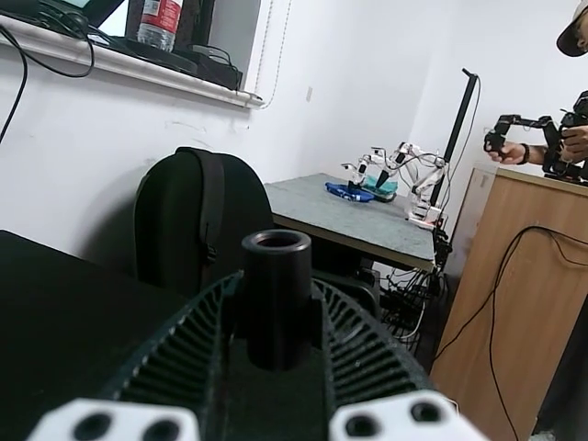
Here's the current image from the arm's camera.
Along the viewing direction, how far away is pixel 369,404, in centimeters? 7.8 cm.
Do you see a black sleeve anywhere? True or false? True.
